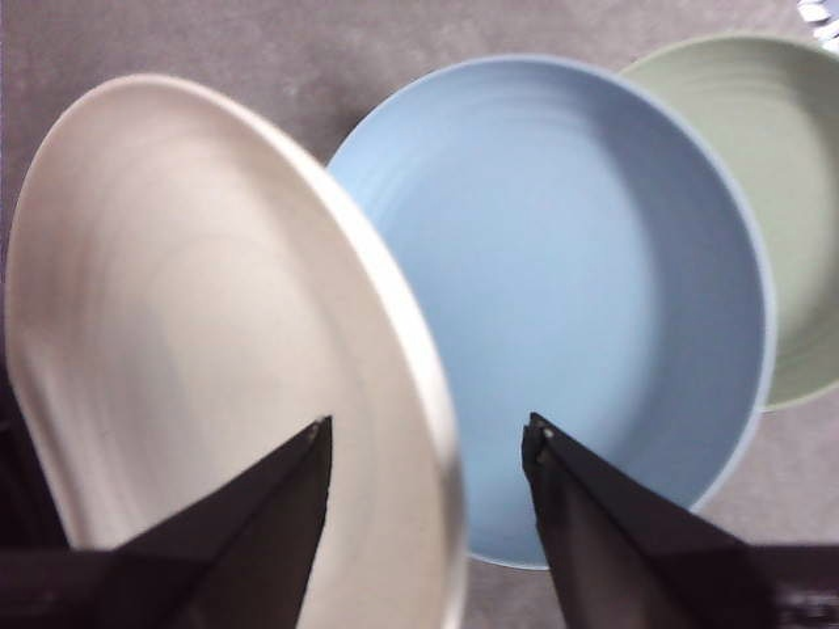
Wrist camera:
In this photo, is the gripper on the right or the left side of the light blue plate seen at <578, 249>?
Answer:
left
For avoiding the green plate seen at <758, 95>, which lateral direction is correct for the gripper?
Answer:
left
Which way in the image, up or down, should the robot move the green plate seen at <758, 95> to put it at the light blue plate seen at <578, 249>?
Answer:
down
